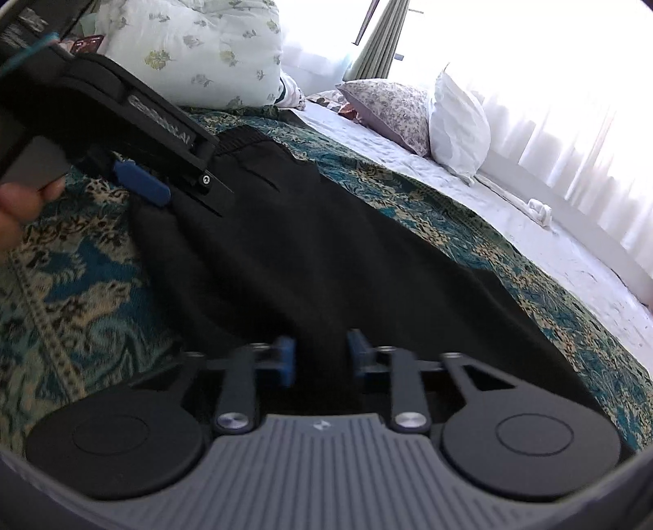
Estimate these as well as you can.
Which has the larger depth value, the surface at column 251, row 167 or the surface at column 433, row 25?
Answer:
That's the surface at column 433, row 25.
Which has the larger depth value, the surface at column 202, row 36 or the surface at column 146, row 77?
Answer:
That's the surface at column 202, row 36.
Which has the larger depth value, the surface at column 524, row 295 or the surface at column 271, row 285?
Answer:
That's the surface at column 524, row 295.
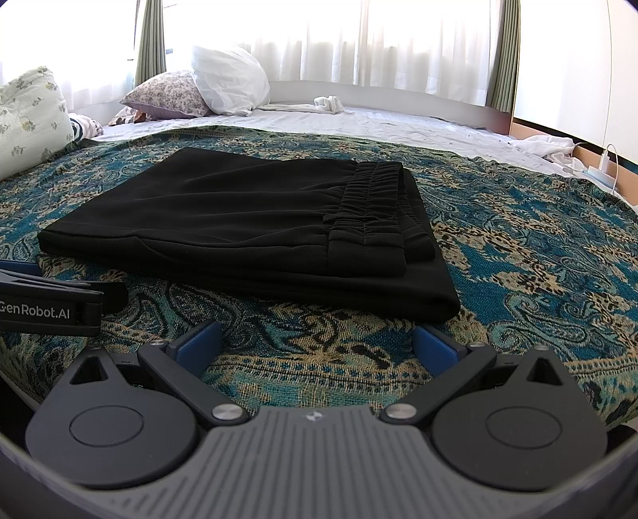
Which has the larger depth value, the surface at column 491, row 87 or the surface at column 501, row 149?
Answer:
That's the surface at column 491, row 87.
Which has the larger depth value, the surface at column 179, row 75 or the surface at column 84, row 341?
Answer:
That's the surface at column 179, row 75.
Which has the larger depth value, the surface at column 173, row 91 or the surface at column 520, row 125?
Answer:
That's the surface at column 520, row 125.
